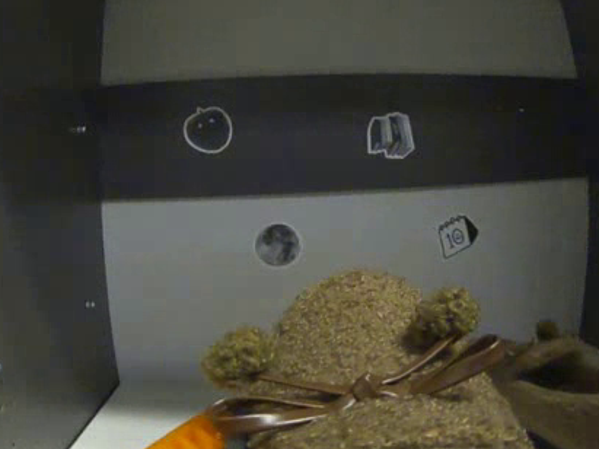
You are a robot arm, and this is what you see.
the point at (x=48, y=75) distance from lens: 0.285 m
more distant of the point at (x=526, y=279) / the point at (x=518, y=448): the point at (x=526, y=279)
camera-to-point at (x=277, y=112) distance: 0.410 m
depth reading for the point at (x=416, y=165): 0.420 m
the point at (x=416, y=165) to the point at (x=526, y=279) dist: 0.181 m
Distance (the point at (x=277, y=112), the point at (x=518, y=448)): 0.367 m
depth at the point at (x=91, y=136): 0.378 m
the point at (x=324, y=69) camera range: 0.407 m
